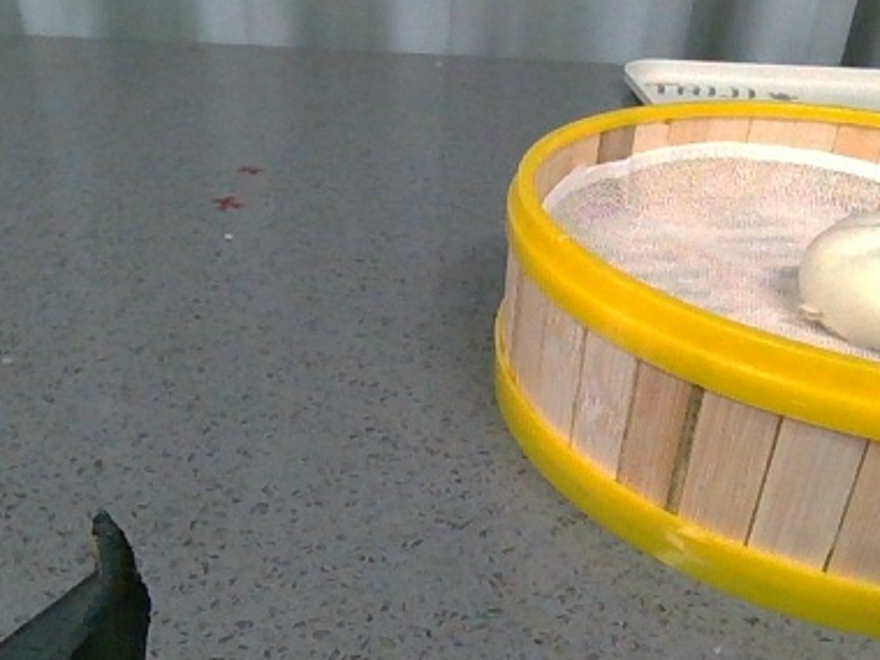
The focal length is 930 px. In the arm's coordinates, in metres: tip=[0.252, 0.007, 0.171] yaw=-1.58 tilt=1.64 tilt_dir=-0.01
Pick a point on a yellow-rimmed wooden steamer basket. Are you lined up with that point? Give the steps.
Yellow-rimmed wooden steamer basket: at (783, 468)
Where the gripper would land, going straight down: below the image
Error right in the image ~ 0.066 m
Error up in the image ~ 0.091 m
Image right, in the arm's axes = (cos(yaw), sin(yaw)) = (cos(-1.58), sin(-1.58)) = (-0.009, -1.000)
Image up, in the arm's axes = (-sin(yaw), cos(yaw)) = (1.000, -0.009)
Move = error right * image right + error up * image up = 0.066 * (-0.009, -1.000) + 0.091 * (1.000, -0.009) = (0.090, -0.067) m
Goal = tip + move = (0.252, 0.007) + (0.090, -0.067) = (0.342, -0.060) m
Length of the move = sqrt(0.090**2 + (-0.067)**2) = 0.112 m
Lined up (within 0.02 m)? 0.112 >= 0.02, so no
